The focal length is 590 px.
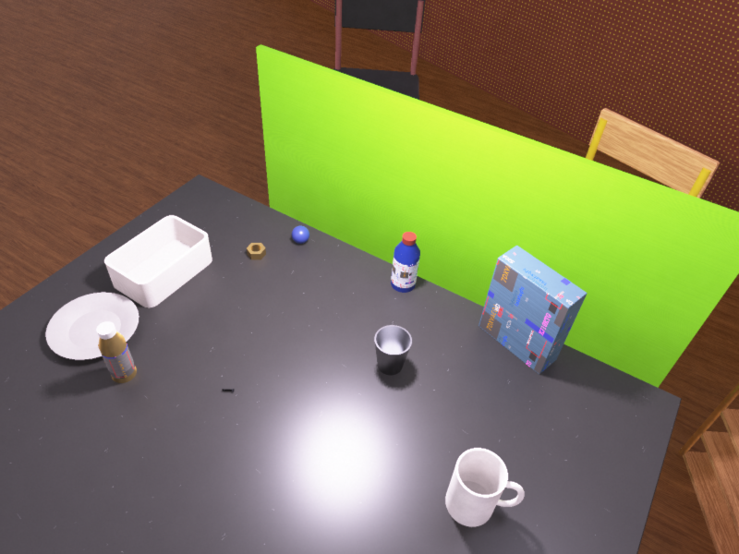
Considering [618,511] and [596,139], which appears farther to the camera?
[596,139]

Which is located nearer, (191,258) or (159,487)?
(159,487)

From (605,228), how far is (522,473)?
2.056 ft

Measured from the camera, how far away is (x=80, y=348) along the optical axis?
3.882 feet

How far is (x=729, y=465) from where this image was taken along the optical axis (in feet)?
6.246

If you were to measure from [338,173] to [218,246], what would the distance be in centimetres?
47.9

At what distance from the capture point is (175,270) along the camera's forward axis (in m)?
1.281

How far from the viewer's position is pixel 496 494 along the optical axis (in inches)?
35.61

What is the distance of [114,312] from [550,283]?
35.02 inches

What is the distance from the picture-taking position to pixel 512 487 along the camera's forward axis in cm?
93.2

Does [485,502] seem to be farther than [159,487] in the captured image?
No

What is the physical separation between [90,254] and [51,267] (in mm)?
1395

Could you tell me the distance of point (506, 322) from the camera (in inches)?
47.60

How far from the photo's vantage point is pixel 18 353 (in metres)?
1.174

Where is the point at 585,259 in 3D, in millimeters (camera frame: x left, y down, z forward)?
(-530, -42, 1458)

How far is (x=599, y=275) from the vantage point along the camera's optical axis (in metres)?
1.462

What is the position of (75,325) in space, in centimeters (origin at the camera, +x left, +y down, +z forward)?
(60.7, 10.0, 122.5)
